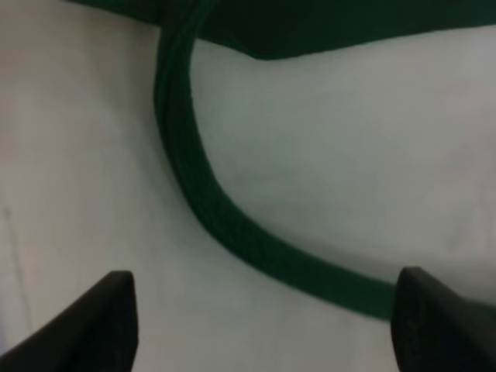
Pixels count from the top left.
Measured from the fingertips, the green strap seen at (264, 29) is 0.112 meters away.
